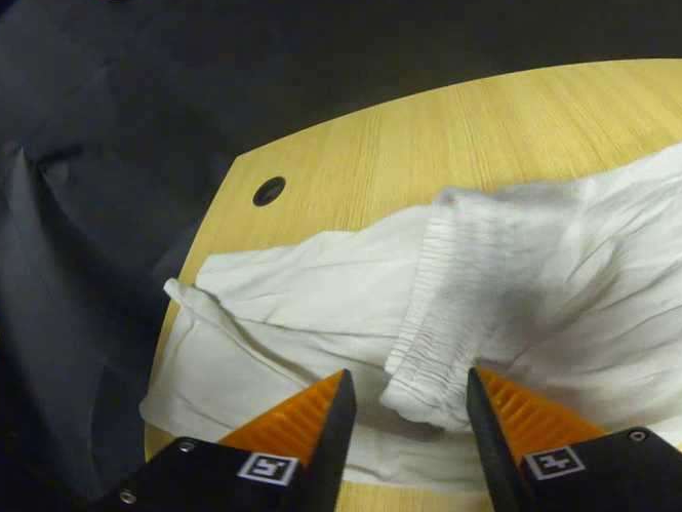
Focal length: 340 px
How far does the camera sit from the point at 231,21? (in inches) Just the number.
12.1
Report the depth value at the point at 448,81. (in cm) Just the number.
36.0
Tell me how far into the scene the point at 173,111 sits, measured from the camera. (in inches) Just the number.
17.1
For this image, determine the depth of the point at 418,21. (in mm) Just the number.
284
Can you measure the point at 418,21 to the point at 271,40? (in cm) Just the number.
19.0
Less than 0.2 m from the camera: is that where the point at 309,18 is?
no
